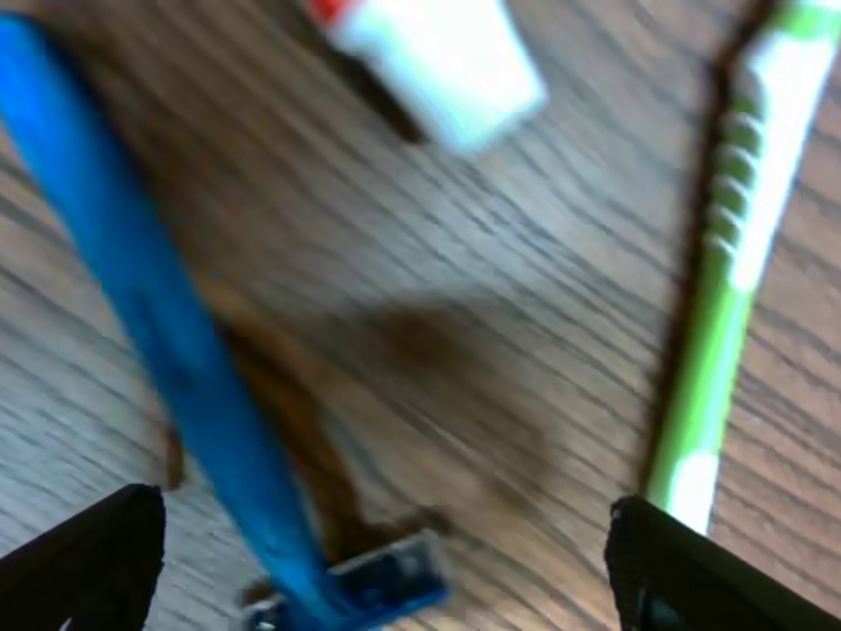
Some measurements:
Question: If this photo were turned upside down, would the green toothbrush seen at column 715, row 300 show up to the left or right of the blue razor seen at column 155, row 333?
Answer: Left.

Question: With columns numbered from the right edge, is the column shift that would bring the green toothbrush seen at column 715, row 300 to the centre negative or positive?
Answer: Positive.

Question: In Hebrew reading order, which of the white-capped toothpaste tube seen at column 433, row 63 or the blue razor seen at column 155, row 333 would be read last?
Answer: The blue razor.

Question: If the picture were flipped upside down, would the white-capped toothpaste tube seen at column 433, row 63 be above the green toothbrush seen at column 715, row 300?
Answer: No.

